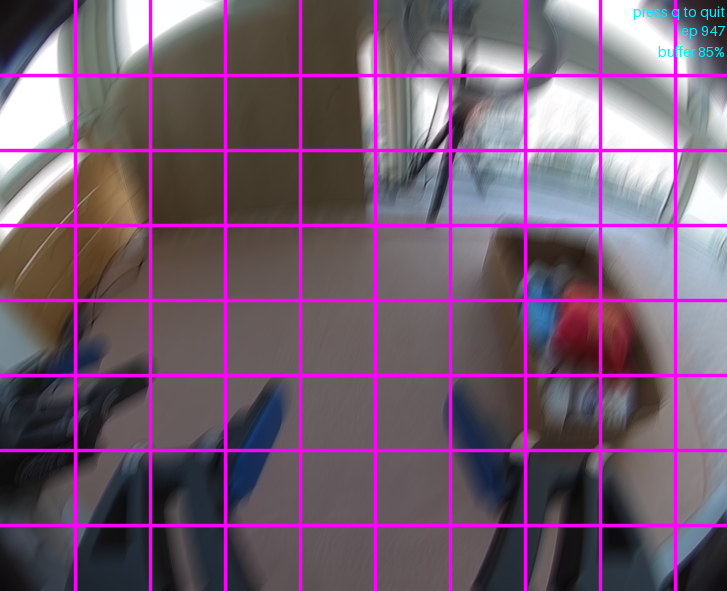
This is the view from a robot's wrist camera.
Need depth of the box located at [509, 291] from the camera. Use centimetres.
26.6 cm.
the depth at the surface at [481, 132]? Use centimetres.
47.7 cm.
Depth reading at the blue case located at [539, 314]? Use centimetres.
25.6 cm.
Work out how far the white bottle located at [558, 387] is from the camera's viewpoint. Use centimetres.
20.5 cm.
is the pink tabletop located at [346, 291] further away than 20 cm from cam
Yes.
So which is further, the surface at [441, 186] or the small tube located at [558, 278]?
The surface at [441, 186].
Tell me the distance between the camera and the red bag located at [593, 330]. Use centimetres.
19.1 cm.
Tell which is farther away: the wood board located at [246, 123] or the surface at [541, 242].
The wood board located at [246, 123].
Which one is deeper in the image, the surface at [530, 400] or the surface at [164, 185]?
The surface at [164, 185].
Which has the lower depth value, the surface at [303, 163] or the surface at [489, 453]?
The surface at [489, 453].
